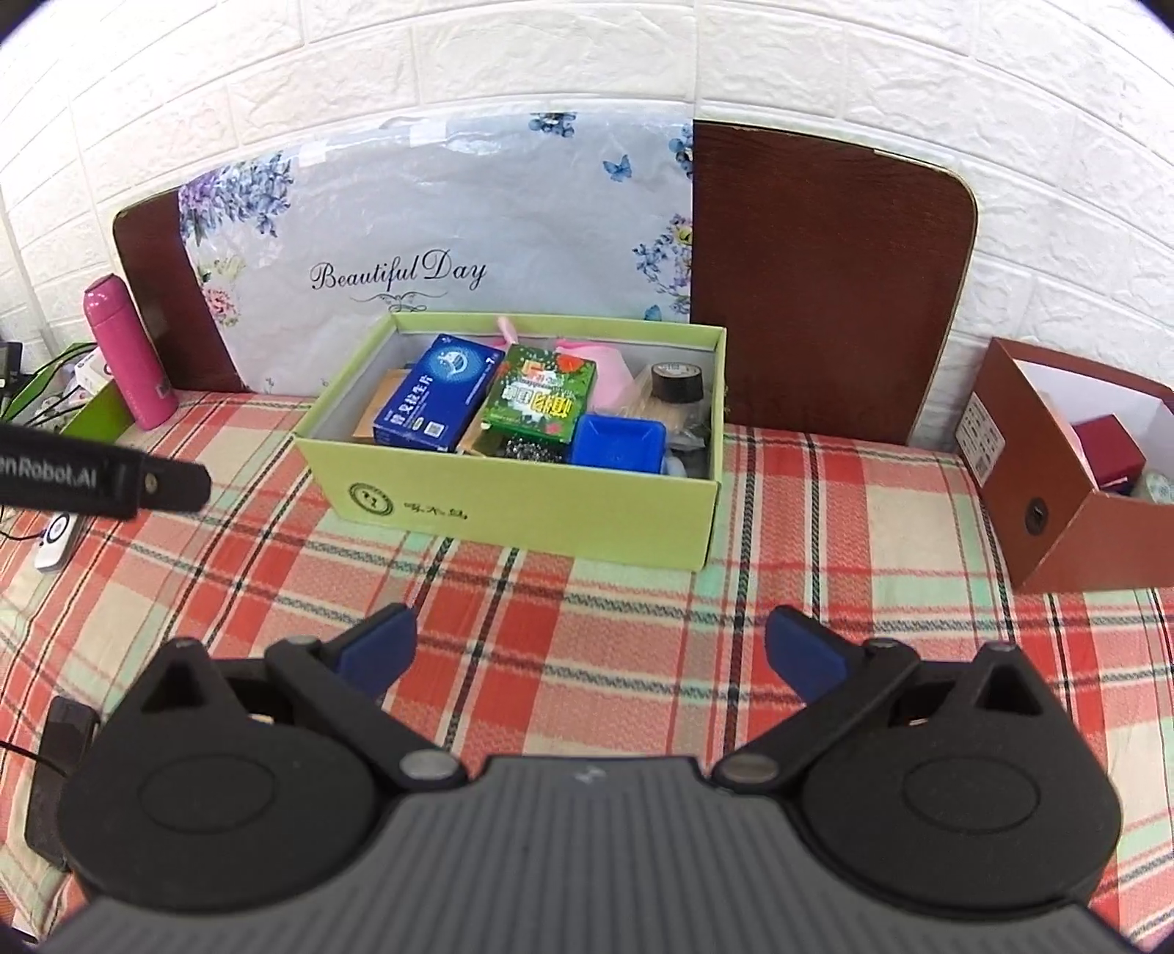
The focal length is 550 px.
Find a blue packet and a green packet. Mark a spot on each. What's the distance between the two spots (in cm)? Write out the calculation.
Blue packet: at (438, 398), depth ≈ 36.0 cm
Green packet: at (540, 392), depth ≈ 34.4 cm
Gap in the image plane ≈ 7.2 cm
Depth gap = 36.0 - 34.4 = 1.6 cm
Total distance = sqrt(gap in the image plane^2 + depth gap^2) = sqrt(7.2^2 + 1.6^2) = 7.4 cm
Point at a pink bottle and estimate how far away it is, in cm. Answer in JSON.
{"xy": [148, 376], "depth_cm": 48.4}
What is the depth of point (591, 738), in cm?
27.7
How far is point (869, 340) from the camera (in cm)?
37.2
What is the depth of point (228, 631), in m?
0.323
